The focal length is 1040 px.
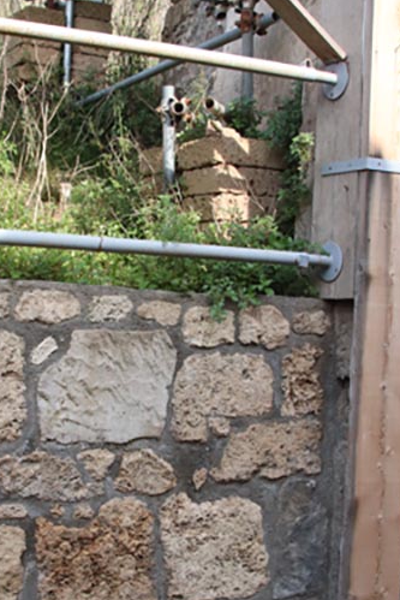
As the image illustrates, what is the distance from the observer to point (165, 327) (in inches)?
146

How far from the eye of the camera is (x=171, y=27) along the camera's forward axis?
6.39 metres

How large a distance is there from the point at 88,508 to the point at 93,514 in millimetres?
28

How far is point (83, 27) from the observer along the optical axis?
6229 mm

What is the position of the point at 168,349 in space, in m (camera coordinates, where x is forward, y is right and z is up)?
(3.71, -0.11, -0.18)

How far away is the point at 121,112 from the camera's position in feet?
19.2

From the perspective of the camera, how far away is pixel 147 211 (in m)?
4.09

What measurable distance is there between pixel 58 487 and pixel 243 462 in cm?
76

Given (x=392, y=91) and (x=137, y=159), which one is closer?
(x=392, y=91)

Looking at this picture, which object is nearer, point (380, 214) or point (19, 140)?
point (380, 214)

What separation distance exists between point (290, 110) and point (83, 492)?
1918mm

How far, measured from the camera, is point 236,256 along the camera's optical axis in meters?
3.82

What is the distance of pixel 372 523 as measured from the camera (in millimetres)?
3986

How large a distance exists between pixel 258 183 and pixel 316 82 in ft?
1.73

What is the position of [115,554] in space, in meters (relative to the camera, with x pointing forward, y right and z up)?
(3.57, -0.29, -0.89)

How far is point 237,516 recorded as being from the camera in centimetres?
386

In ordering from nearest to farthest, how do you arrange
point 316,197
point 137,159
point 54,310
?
point 54,310
point 316,197
point 137,159

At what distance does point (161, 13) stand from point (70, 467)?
16.8ft

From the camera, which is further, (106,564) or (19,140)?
(19,140)

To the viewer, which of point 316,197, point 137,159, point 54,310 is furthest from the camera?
point 137,159

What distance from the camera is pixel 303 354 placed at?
13.2 feet

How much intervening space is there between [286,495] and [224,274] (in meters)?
0.88

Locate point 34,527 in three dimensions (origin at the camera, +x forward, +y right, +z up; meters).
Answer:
(3.41, -0.55, -0.76)
